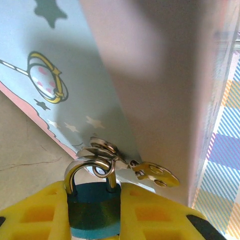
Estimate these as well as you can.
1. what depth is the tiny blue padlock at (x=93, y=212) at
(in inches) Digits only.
3.0
